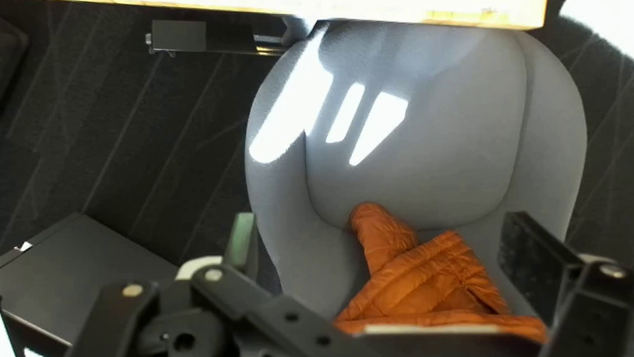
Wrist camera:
[request] Between point <107, 114> and point <60, 51>, what's the distance (centimetres)? Digits only.
[reply] 20.7
[request] Find the distance between point <371, 287> and the grey upholstered armchair at <422, 133>. In centimetres, please. Digits only.
[reply] 33.6
[request] Looking at this photo, what's the depth of point <60, 51> (centimetres)? Digits only.
[reply] 120.9
[request] Which of point <465, 321> and the grey upholstered armchair at <422, 133> is at the greater distance from the camera?
[reply] grey upholstered armchair at <422, 133>
[request] Tell me how far into the scene point <371, 287> sits, measured from the camera. In centimetres, please. Digits only.
[reply] 82.6
[request] Quick one: depth of point <154, 157> (centimetres)? Digits only.
[reply] 128.9
[request] I need to know which of point <156, 333> and point <112, 163> is farther from the camera.
[reply] point <112, 163>
